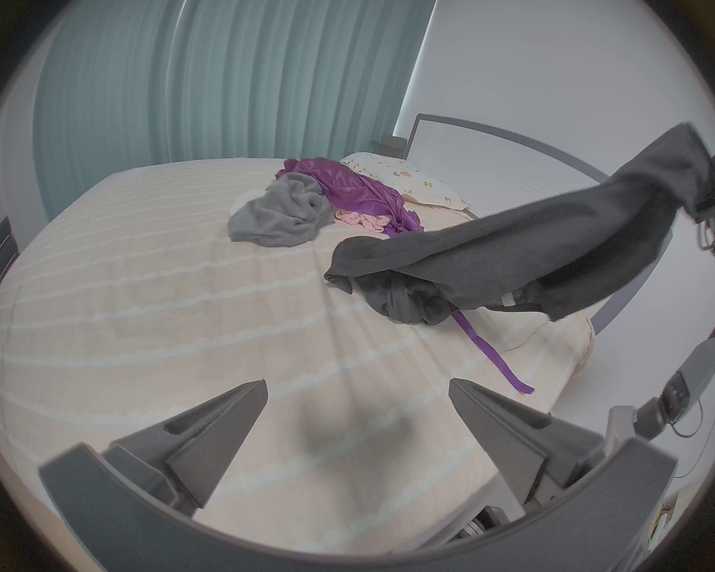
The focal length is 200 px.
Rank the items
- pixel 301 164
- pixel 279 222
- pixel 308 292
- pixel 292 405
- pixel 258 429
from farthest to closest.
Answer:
pixel 301 164 → pixel 279 222 → pixel 308 292 → pixel 292 405 → pixel 258 429

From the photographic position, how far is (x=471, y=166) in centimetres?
80.3

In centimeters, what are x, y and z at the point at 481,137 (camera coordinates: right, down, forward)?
(59.6, -71.6, 71.7)

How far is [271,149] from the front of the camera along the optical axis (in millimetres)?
1179

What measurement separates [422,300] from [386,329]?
2.60 inches

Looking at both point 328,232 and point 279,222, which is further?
point 328,232

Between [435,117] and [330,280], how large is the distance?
129.7 cm

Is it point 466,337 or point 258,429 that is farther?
point 466,337

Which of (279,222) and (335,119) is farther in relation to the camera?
(335,119)

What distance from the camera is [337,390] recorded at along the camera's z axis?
0.657 ft

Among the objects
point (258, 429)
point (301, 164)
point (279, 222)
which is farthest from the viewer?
point (301, 164)

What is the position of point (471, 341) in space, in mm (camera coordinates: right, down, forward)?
(189, 91, 295)

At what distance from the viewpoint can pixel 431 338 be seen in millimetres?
283

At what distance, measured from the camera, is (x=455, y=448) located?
168 millimetres

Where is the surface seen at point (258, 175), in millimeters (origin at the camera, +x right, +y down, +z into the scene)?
(-402, -449, 693)

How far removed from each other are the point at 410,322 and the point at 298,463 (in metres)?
0.228

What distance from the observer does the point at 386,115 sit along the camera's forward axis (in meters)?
1.297

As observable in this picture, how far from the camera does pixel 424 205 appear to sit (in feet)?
2.648

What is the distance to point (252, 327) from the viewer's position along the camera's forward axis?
0.760 ft

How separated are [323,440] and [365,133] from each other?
185.2 cm

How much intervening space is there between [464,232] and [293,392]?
0.764 ft

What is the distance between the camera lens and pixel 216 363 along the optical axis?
7.33 inches

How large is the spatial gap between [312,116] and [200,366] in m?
1.598
